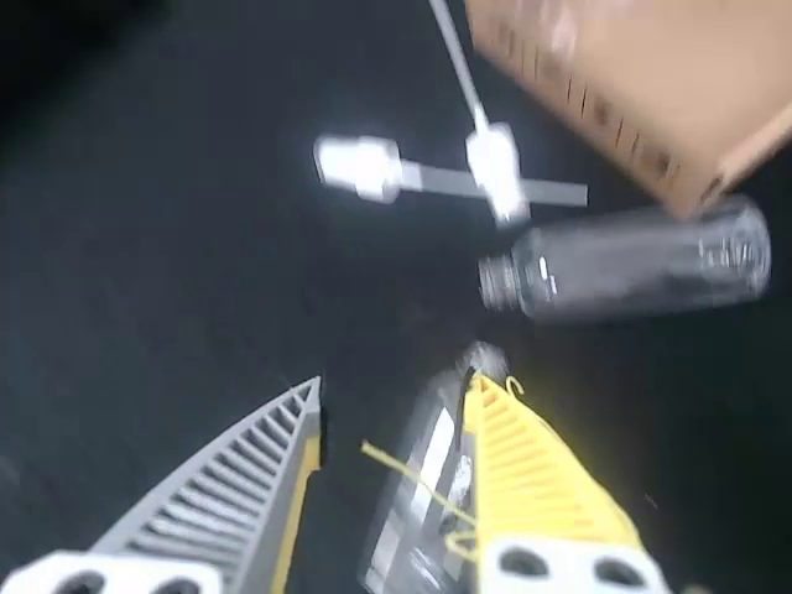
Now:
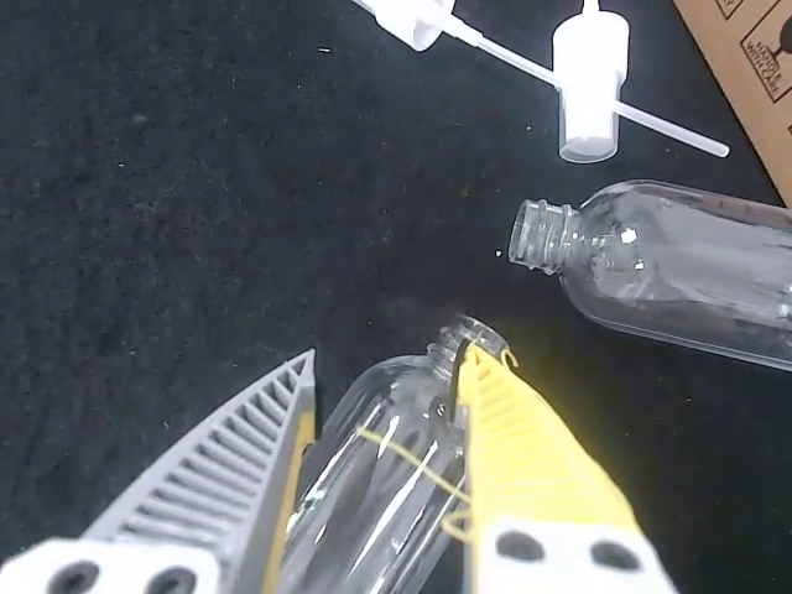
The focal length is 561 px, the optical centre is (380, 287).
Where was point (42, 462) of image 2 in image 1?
hidden
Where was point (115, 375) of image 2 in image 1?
hidden
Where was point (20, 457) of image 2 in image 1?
hidden
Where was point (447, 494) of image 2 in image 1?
hidden
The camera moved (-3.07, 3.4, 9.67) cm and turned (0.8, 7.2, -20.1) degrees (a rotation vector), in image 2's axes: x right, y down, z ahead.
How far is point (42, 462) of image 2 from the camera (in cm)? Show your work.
Same point in image 1: hidden, so can't triangulate
Depth by eye ≈ 16.7 cm
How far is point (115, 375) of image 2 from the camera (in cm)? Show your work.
Same point in image 1: hidden, so can't triangulate
Depth by eye ≈ 17.3 cm
